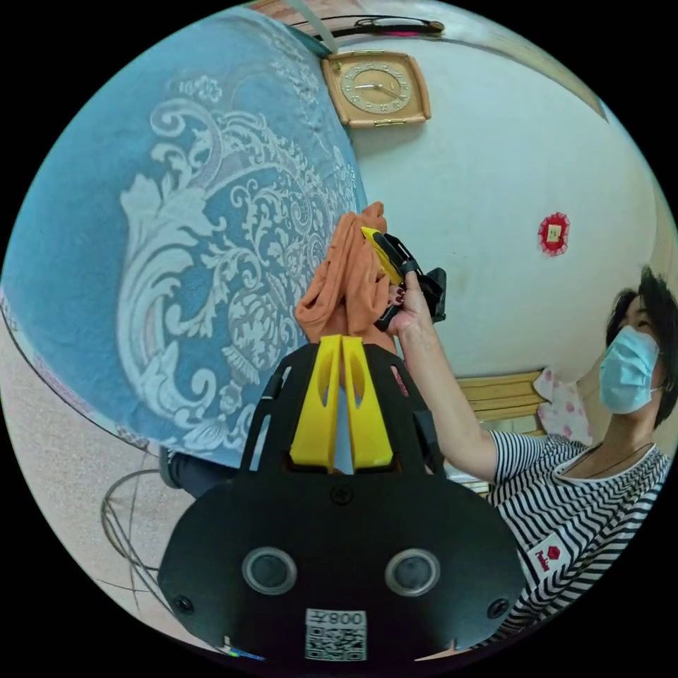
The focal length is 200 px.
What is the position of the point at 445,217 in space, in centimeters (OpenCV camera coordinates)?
(53.3, -66.0, 80.9)

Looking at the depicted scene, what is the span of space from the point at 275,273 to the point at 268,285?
2.1 centimetres

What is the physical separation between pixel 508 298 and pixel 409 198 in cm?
97.0

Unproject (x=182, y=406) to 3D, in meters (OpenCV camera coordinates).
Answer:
(-0.099, 0.037, 0.096)

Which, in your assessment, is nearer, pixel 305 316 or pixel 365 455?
pixel 365 455

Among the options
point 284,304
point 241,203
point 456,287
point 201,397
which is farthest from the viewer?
point 456,287

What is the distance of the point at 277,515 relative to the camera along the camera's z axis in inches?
1.61

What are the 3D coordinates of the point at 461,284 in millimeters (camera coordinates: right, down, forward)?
(763, -396, 1097)

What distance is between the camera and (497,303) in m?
1.131

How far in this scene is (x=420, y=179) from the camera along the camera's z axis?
0.688 meters

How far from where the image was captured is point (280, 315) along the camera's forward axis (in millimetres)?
204

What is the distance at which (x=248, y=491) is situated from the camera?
4.6 cm

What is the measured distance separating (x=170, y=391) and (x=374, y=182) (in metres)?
1.062

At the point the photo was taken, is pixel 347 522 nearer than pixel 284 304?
Yes

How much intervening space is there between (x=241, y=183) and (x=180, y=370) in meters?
0.170

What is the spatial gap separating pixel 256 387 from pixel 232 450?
2.34 inches

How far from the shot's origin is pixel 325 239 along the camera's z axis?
0.343 metres

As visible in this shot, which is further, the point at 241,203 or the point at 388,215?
the point at 388,215

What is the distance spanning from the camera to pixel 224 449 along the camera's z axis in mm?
131

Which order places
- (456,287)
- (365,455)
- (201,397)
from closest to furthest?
1. (365,455)
2. (201,397)
3. (456,287)

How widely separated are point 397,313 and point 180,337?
29.2cm

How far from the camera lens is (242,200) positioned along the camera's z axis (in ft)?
0.459

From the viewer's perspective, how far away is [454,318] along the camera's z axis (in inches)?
51.98
